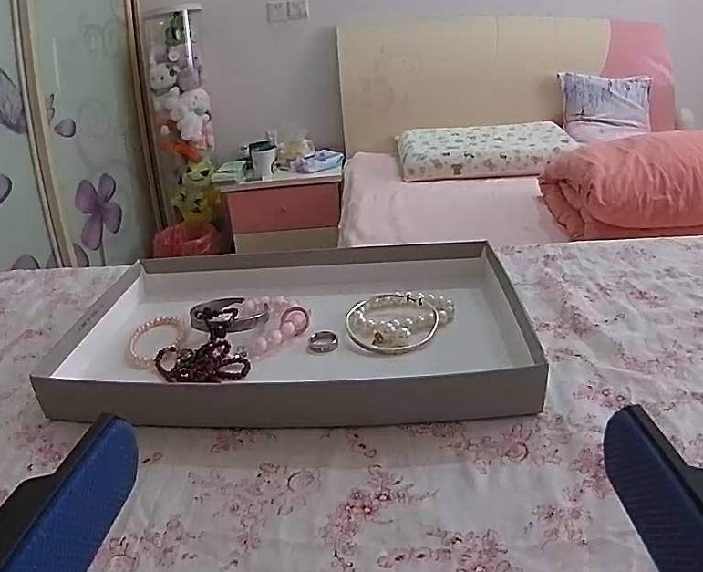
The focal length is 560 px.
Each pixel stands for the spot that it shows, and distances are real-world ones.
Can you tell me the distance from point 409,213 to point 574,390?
132.3 centimetres

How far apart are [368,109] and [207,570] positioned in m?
2.189

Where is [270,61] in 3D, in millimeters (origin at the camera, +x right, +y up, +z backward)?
(-351, 948, -2246)

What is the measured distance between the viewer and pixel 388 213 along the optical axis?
1641mm

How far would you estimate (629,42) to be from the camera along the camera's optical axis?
208.0 cm

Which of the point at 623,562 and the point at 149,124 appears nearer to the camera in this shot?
the point at 623,562

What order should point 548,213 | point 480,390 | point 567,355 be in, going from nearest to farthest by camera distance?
point 480,390 < point 567,355 < point 548,213

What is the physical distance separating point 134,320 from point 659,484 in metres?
0.456

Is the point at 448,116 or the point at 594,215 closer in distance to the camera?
the point at 594,215

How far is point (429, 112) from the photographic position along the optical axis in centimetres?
223.9

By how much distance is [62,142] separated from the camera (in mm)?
1662

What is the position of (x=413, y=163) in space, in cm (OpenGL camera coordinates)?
(21.4, 42.3, -191.4)

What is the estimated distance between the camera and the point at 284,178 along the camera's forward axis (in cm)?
209.8

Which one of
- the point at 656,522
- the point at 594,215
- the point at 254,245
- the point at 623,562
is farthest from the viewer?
the point at 254,245

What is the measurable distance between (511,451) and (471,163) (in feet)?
5.584

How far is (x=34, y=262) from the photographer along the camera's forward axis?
5.023 feet

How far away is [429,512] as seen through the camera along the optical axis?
25.8 centimetres

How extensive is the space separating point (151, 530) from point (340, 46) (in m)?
2.200

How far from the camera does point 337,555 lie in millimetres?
238

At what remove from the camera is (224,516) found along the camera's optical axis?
0.263 m

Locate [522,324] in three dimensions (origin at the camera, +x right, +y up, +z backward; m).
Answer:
(0.114, -0.026, -0.365)

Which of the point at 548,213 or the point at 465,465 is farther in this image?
the point at 548,213

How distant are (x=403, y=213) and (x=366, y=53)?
915 millimetres
